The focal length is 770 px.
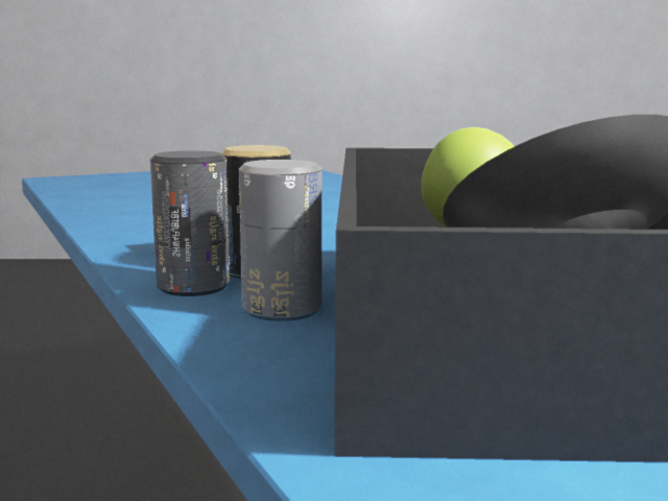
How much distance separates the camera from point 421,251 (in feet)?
1.22

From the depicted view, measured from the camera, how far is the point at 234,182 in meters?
0.71

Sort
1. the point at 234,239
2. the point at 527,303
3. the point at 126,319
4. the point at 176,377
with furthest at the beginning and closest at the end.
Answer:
1. the point at 234,239
2. the point at 126,319
3. the point at 176,377
4. the point at 527,303

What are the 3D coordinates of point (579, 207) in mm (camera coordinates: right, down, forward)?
(163, -29, 508)

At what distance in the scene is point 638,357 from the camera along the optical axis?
0.38m

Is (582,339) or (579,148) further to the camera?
(579,148)

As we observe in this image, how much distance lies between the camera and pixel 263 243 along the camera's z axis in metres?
0.59

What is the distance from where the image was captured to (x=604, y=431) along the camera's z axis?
0.39m

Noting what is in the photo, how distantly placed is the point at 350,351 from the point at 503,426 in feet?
0.29

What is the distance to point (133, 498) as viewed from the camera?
1.81m

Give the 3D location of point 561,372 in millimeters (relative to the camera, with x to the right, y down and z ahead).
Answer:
(114, 61, 383)

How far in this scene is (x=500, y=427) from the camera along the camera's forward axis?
39.1cm

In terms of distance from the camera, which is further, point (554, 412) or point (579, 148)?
point (579, 148)

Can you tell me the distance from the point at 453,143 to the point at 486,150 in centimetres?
2.7

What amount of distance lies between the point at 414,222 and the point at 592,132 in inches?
11.73

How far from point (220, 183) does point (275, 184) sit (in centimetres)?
10.2

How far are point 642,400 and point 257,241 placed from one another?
312 mm

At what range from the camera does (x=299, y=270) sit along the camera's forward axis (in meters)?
0.60

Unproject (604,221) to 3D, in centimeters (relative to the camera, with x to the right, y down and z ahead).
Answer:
(18.8, -2.0, 53.1)

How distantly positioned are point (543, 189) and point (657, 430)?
175 mm

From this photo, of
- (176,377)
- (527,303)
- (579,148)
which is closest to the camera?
(527,303)

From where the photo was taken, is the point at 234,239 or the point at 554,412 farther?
the point at 234,239

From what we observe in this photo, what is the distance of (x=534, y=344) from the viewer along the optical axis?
1.248 ft
